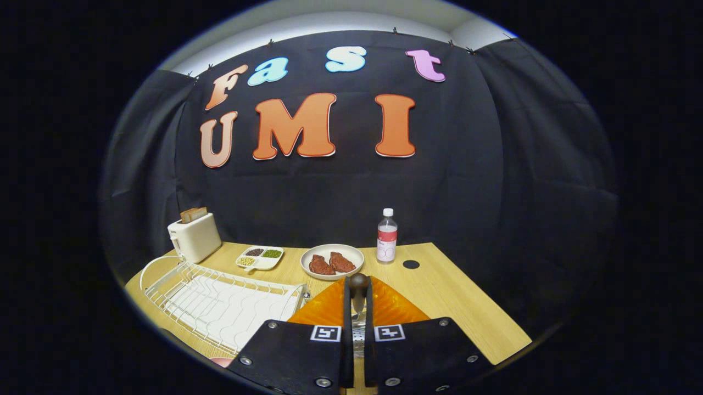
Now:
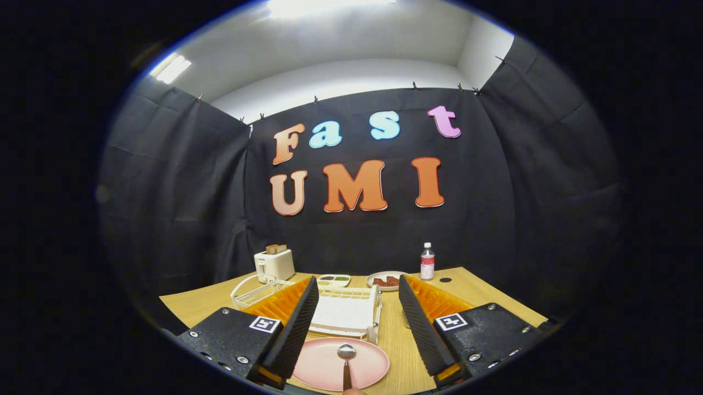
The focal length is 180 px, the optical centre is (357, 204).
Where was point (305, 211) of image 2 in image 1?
[232, 160]
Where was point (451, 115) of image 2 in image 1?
[436, 60]
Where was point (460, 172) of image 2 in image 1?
[440, 119]
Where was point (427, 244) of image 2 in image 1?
[388, 212]
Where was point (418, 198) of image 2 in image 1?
[379, 144]
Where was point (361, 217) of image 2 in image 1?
[300, 166]
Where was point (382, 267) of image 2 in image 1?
[328, 236]
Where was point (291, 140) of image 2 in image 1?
[229, 82]
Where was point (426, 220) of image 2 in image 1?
[389, 174]
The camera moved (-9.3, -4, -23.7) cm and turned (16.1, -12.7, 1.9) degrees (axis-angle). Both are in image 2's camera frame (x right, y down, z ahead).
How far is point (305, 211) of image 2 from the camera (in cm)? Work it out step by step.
Same point in image 1: (232, 160)
Lens distortion: too large to triangulate
Depth ≈ 98.6 cm
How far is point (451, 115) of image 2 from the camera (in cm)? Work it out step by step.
Same point in image 1: (436, 60)
Lens distortion: too large to triangulate
Depth ≈ 84.9 cm
